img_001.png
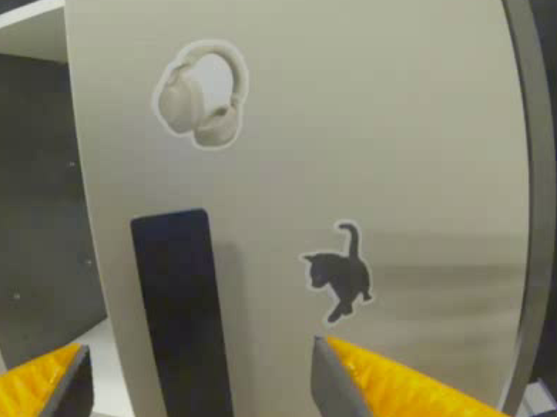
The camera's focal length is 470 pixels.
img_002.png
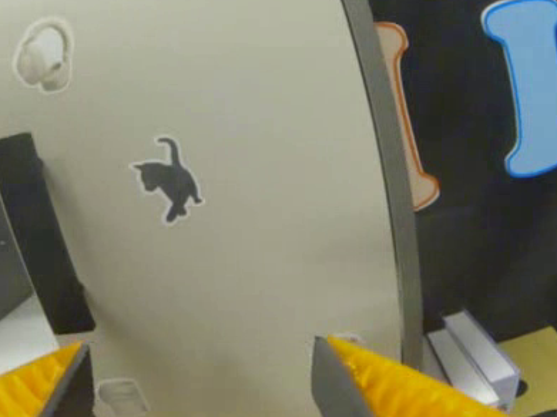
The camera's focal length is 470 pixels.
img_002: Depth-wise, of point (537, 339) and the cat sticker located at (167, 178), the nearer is the cat sticker located at (167, 178).
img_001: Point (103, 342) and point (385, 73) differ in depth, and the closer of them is point (385, 73).
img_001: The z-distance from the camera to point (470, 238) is 0.26 m.
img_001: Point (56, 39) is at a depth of 0.42 m.
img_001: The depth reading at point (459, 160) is 0.25 m.
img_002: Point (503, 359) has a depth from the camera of 0.47 m.
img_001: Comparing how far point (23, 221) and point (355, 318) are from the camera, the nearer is point (355, 318).
